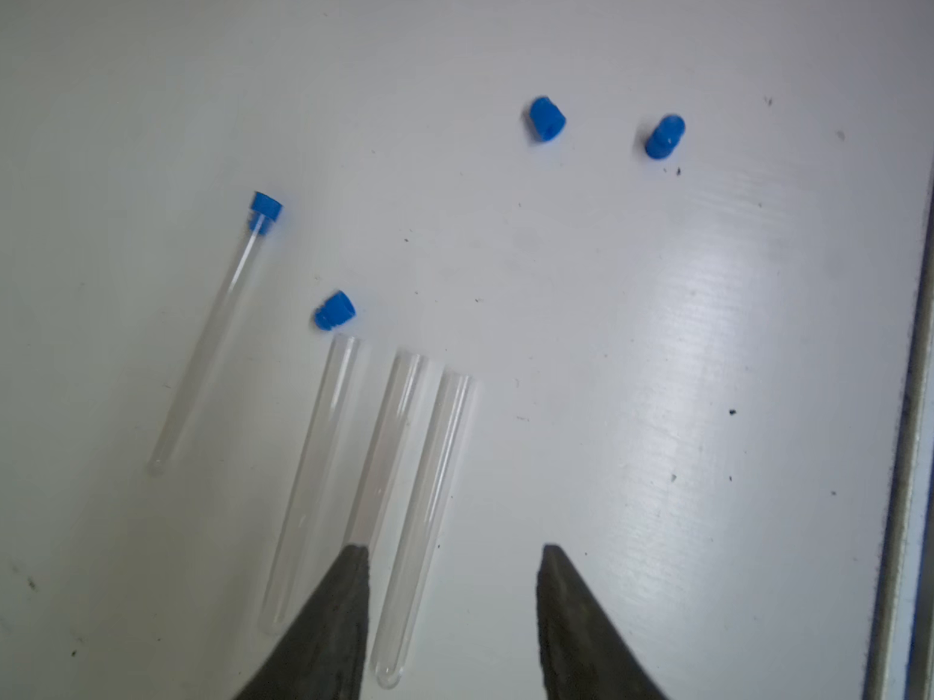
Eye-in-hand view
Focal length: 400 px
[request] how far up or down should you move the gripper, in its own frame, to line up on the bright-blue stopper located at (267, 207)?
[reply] 4.5 centimeters up
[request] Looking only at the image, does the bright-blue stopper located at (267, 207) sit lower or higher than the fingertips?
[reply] Higher
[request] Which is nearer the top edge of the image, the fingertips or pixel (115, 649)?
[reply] The fingertips
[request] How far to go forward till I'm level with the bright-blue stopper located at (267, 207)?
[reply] 18.6 centimeters
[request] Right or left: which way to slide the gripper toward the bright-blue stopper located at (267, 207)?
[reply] Left
